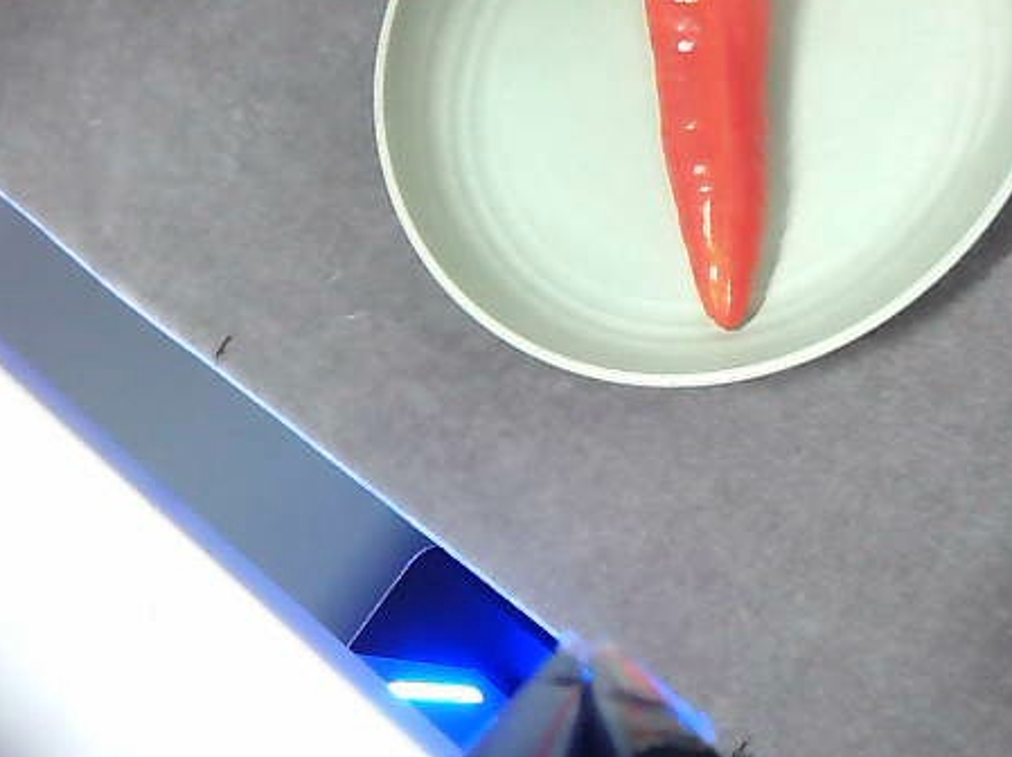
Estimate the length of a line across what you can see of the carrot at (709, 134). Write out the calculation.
True size ≈ 3.1 cm
Edge pixels: (659, 134), (767, 134)
Apparent size = 767 − 659 = 108 px
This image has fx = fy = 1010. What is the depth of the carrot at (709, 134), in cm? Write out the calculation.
Depth = focal length × true size / apparent size = 1010 × 3.1 / 108 = 29.0 cm
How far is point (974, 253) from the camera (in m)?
0.287
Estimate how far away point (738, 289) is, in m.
0.290
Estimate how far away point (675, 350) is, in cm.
29.4
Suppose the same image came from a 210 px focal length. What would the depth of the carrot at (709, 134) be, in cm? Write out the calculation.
Depth = focal length × true size / apparent size = 210 × 3.1 / 108 = 6.0 cm
